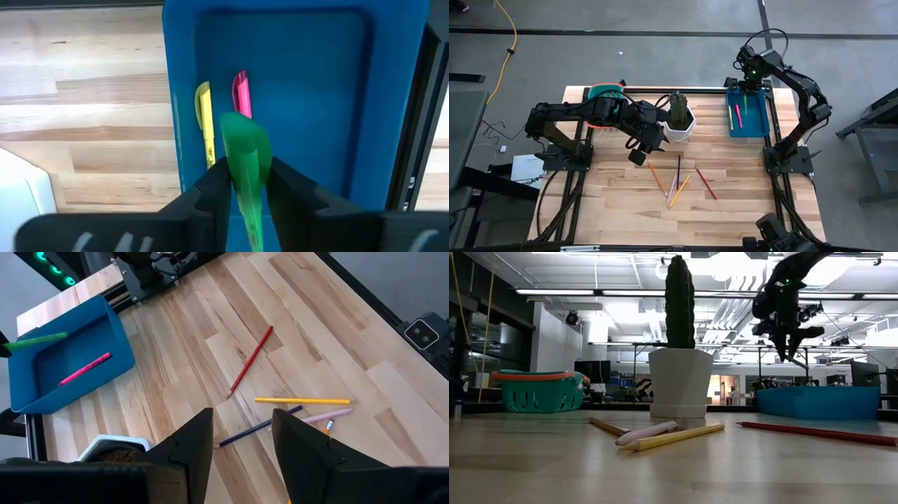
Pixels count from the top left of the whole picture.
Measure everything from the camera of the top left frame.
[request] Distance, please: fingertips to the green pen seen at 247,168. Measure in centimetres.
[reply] roughly 1.8 cm
